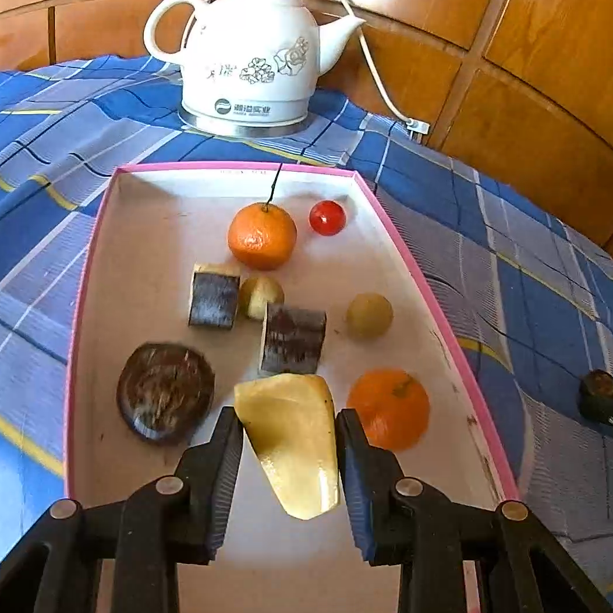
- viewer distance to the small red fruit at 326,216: 0.235 meters
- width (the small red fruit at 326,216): 0.026 meters
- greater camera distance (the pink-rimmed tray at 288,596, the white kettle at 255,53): the white kettle
